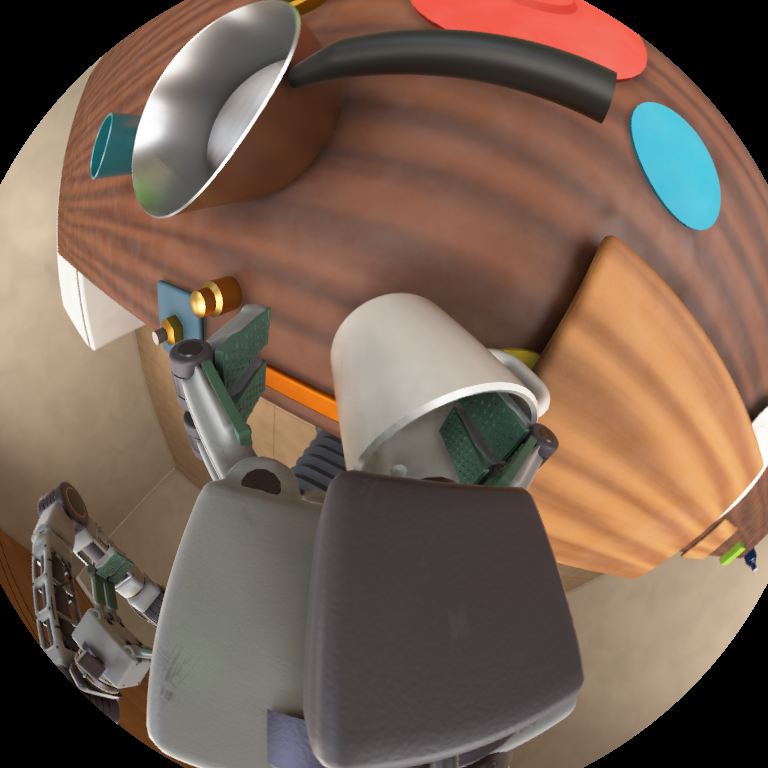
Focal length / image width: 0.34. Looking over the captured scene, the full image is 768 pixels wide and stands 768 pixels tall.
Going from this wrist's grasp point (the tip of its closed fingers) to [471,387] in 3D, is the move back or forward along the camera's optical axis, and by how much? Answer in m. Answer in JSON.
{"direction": "back", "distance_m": 0.058}

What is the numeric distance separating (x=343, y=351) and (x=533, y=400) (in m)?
0.092

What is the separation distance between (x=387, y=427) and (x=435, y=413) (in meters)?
0.104

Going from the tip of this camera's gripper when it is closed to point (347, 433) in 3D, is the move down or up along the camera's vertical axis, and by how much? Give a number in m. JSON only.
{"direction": "down", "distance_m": 0.023}

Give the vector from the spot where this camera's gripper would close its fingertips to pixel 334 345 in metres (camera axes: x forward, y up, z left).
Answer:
(0.014, 0.019, 0.021)

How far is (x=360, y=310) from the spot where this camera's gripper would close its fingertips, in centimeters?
3.9

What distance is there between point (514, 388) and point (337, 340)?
0.327 feet

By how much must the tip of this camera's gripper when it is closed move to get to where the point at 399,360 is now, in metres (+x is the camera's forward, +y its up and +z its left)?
(-0.039, 0.005, -0.013)

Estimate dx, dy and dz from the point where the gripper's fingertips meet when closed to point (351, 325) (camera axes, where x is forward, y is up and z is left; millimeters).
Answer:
(3, 28, 10)

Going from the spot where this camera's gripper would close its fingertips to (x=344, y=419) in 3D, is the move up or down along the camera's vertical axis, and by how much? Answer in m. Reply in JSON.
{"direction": "down", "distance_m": 0.019}

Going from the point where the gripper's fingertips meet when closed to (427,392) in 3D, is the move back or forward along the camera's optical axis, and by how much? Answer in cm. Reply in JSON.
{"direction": "back", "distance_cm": 5.6}

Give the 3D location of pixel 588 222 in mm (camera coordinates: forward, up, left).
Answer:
(111, 107, -135)

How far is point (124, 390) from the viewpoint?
2037 mm

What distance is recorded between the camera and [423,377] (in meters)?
0.085

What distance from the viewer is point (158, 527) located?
255.6cm

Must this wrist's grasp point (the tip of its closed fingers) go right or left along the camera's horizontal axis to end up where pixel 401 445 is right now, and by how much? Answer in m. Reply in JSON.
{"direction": "right", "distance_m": 0.019}

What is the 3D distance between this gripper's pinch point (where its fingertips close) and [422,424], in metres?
0.061

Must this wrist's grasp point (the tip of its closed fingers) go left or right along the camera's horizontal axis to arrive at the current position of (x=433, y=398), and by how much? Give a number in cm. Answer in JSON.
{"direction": "right", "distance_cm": 2.3}

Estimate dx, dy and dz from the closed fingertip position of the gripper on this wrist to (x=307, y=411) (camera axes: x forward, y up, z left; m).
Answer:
(0.125, -0.032, 0.072)

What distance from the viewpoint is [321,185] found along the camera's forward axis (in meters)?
0.151
